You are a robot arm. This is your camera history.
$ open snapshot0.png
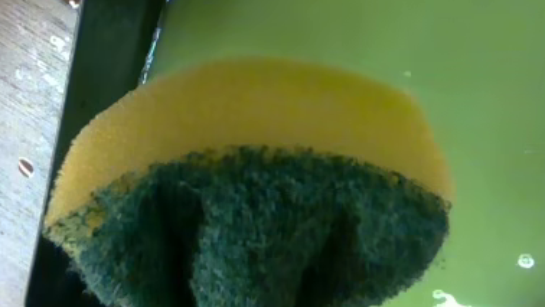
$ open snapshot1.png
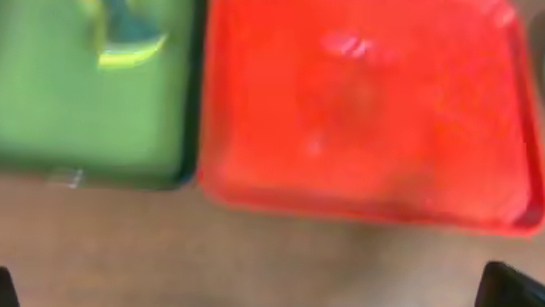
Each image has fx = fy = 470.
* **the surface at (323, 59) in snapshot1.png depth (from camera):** 47.8 centimeters.
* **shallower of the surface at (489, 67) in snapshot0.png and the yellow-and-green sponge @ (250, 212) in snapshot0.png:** The yellow-and-green sponge @ (250, 212) in snapshot0.png.
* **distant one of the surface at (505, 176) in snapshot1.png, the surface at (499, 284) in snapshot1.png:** The surface at (505, 176) in snapshot1.png.
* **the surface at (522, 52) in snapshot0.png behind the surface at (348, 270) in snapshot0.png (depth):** 4.4 centimeters.
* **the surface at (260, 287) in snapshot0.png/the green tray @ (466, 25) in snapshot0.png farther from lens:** The green tray @ (466, 25) in snapshot0.png.
